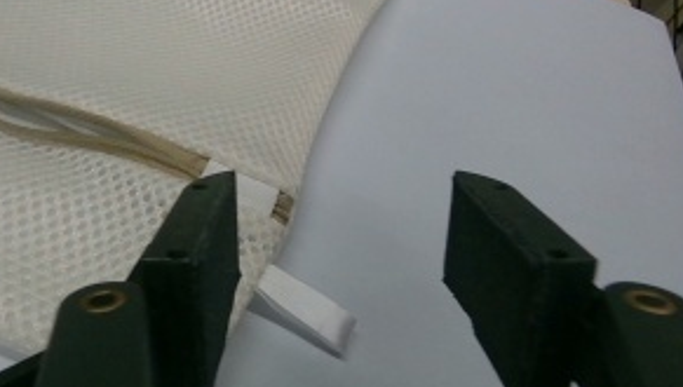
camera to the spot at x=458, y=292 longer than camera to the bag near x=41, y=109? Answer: no
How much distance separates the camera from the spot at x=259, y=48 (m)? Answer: 0.220 m or so.
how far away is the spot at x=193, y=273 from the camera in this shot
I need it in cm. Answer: Close to 7.1 cm.
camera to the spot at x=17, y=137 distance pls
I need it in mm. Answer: 158 mm or so.
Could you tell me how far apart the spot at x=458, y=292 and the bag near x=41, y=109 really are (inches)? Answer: It comes to 5.8 in.
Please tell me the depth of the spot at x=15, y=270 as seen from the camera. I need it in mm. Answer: Depth: 131 mm.
